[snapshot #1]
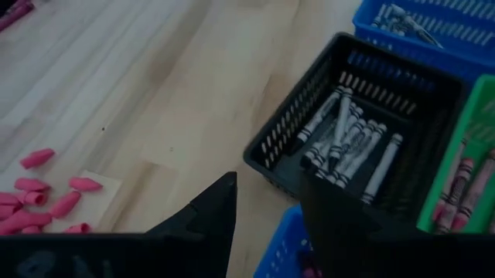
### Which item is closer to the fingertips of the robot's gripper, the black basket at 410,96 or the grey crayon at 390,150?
The grey crayon

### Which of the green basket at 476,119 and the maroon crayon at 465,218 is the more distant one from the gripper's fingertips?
The green basket

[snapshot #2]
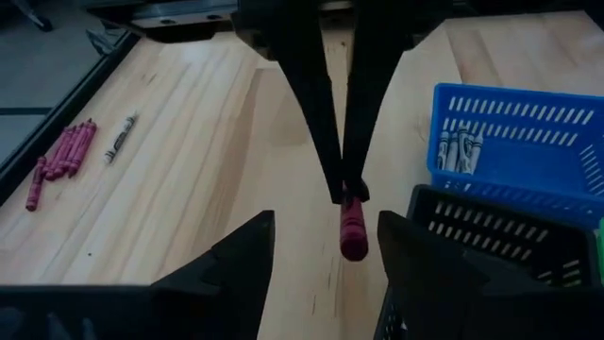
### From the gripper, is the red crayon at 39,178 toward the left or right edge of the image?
Left

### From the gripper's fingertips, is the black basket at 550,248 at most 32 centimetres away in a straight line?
Yes

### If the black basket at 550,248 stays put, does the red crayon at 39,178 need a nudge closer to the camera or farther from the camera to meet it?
Closer

